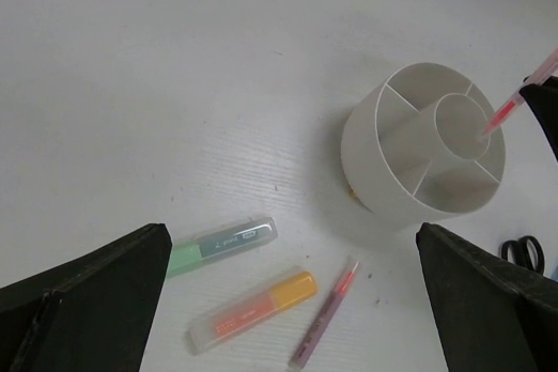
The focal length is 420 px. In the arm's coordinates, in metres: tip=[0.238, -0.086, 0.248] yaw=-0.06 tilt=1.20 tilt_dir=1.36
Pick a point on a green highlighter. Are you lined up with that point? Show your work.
Green highlighter: pixel (217, 245)
Spot straight below the gripper: (202, 276)
Error right in the picture ≈ 0.009 m
Error up in the picture ≈ 0.026 m
Picture right, in the arm's axes = (cos(yaw), sin(yaw)) = (cos(-0.06), sin(-0.06)) = (0.998, -0.060)
Picture up, in the arm's axes = (-sin(yaw), cos(yaw)) = (0.060, 0.998)
Move = error right × picture right + error up × picture up = 0.009 × (0.998, -0.060) + 0.026 × (0.060, 0.998) = (0.011, 0.025) m
New position = tip + move = (0.238, -0.086) + (0.011, 0.025) = (0.249, -0.061) m
Length of the move = √(0.011² + 0.025²) = 0.027 m
Lined up (within 0.02 m)? 0.027 ≥ 0.02, so no
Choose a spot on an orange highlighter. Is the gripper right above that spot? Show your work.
Orange highlighter: pixel (227, 322)
Spot straight below the gripper: (202, 276)
Error right in the picture ≈ 0.022 m
Error up in the picture ≈ -0.039 m
Picture right, in the arm's axes = (cos(yaw), sin(yaw)) = (cos(-0.06), sin(-0.06)) = (0.998, -0.060)
Picture up, in the arm's axes = (-sin(yaw), cos(yaw)) = (0.060, 0.998)
Move = error right × picture right + error up × picture up = 0.022 × (0.998, -0.060) + (-0.039) × (0.060, 0.998) = (0.020, -0.040) m
New position = tip + move = (0.238, -0.086) + (0.020, -0.040) = (0.258, -0.126) m
Length of the move = √(0.020² + (-0.040)²) = 0.045 m
Lined up (within 0.02 m)? 0.045 ≥ 0.02, so no
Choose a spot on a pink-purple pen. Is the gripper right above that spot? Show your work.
Pink-purple pen: pixel (312, 336)
Spot straight below the gripper: (202, 276)
Error right in the picture ≈ 0.103 m
Error up in the picture ≈ -0.053 m
Picture right, in the arm's axes = (cos(yaw), sin(yaw)) = (cos(-0.06), sin(-0.06)) = (0.998, -0.060)
Picture up, in the arm's axes = (-sin(yaw), cos(yaw)) = (0.060, 0.998)
Move = error right × picture right + error up × picture up = 0.103 × (0.998, -0.060) + (-0.053) × (0.060, 0.998) = (0.100, -0.059) m
New position = tip + move = (0.238, -0.086) + (0.100, -0.059) = (0.338, -0.145) m
Length of the move = √(0.100² + (-0.059)²) = 0.116 m
Lined up (within 0.02 m)? 0.116 ≥ 0.02, so no
